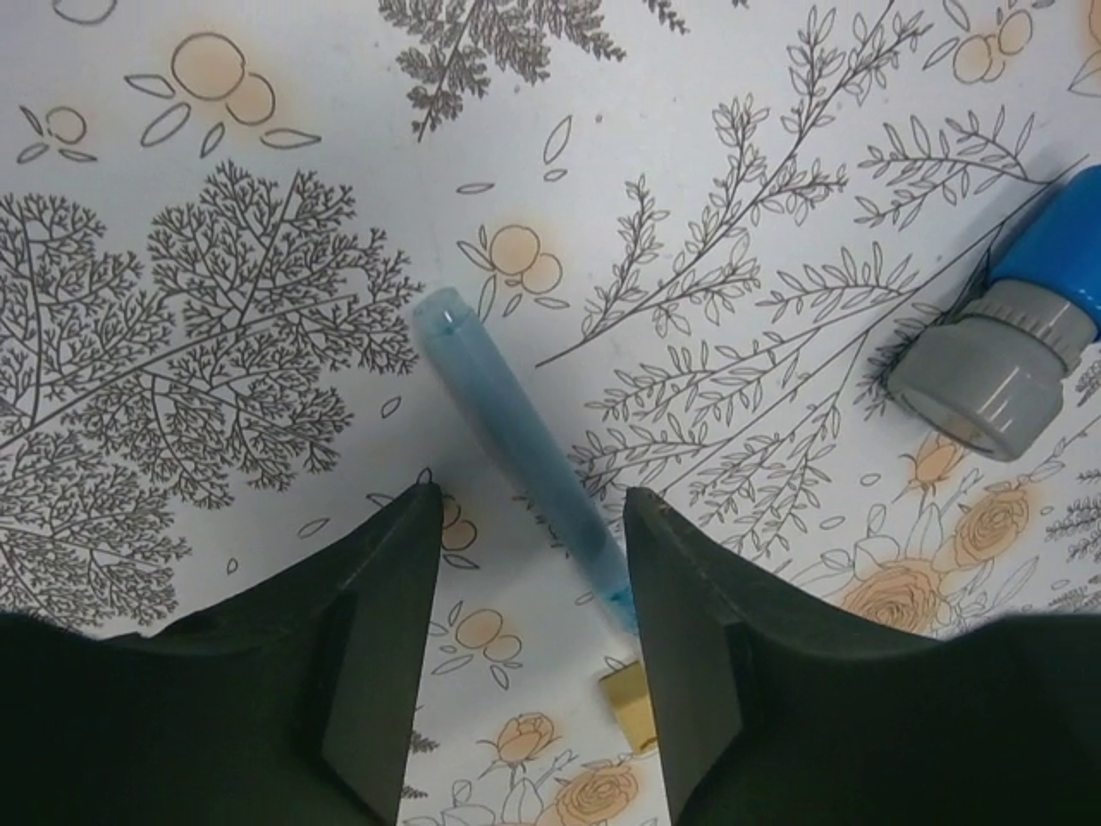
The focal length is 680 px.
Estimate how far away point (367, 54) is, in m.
0.11
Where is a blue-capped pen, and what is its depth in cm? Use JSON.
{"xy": [460, 348], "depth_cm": 13.7}
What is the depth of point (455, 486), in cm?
15.2
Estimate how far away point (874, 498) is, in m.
0.19
